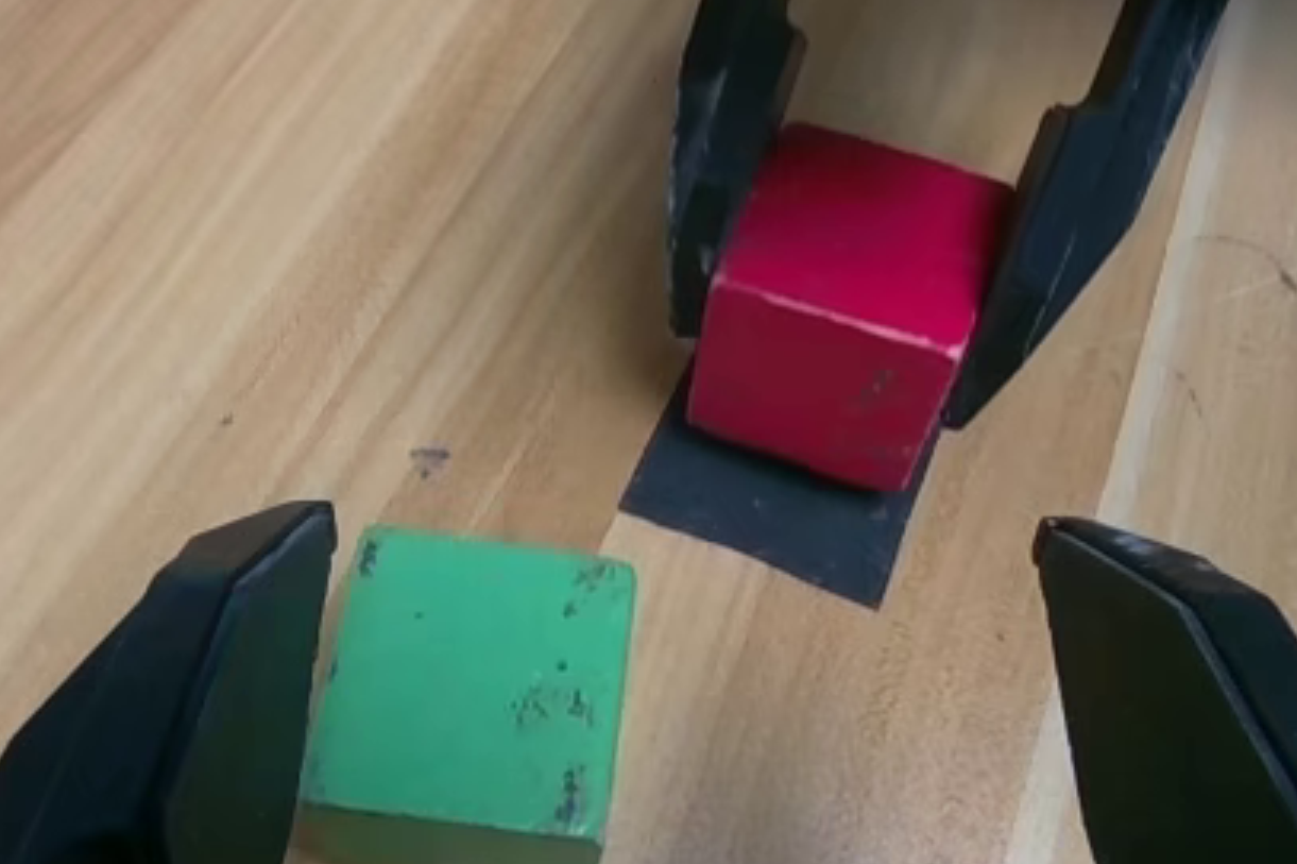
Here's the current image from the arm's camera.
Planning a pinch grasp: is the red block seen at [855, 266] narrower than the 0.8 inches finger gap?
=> no
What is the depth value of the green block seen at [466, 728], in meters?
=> 0.16 meters
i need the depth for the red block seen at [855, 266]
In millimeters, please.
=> 192 millimeters
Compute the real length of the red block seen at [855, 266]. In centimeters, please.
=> 5 centimeters
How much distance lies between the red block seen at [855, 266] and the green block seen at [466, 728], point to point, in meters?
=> 0.09 meters
